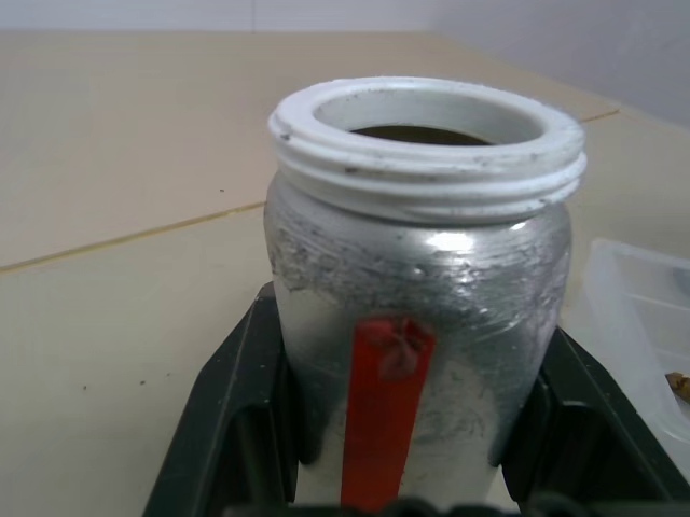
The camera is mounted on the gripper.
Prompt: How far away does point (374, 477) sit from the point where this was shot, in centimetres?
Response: Roughly 6.4 cm.

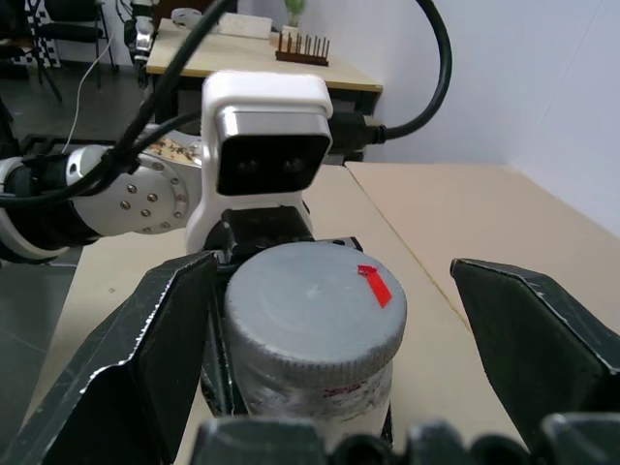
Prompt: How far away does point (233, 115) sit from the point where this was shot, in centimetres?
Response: Roughly 12.8 cm.

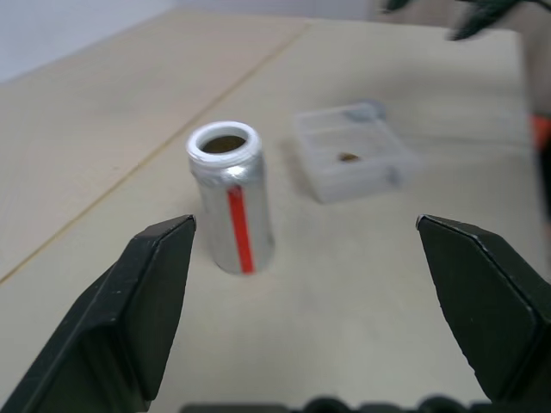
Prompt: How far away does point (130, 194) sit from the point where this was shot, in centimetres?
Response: Roughly 33.3 cm.

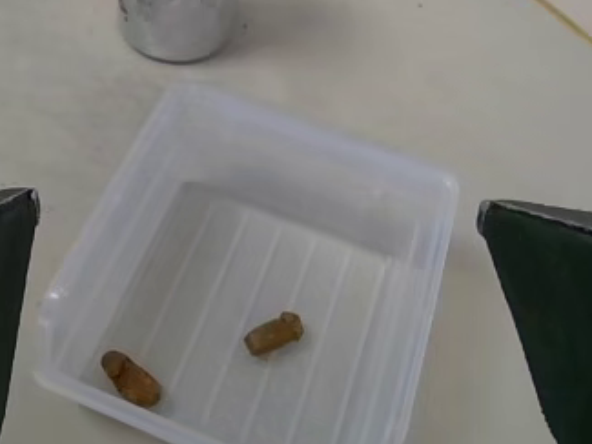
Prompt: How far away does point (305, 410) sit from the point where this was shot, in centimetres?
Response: Roughly 23.1 cm.

